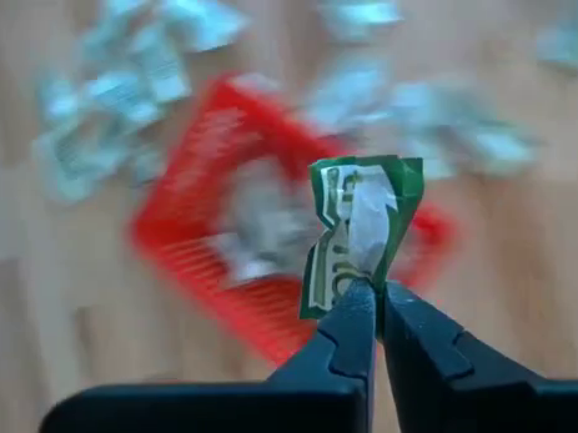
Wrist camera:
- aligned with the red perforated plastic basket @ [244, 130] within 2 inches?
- no
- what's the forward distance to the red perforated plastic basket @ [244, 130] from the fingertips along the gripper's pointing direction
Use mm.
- Roughly 153 millimeters.
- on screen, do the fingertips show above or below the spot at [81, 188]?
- Below.
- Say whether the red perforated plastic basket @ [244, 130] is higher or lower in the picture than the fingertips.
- Higher.
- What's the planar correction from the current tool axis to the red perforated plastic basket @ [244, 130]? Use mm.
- 71 millimeters left and 24 millimeters up.
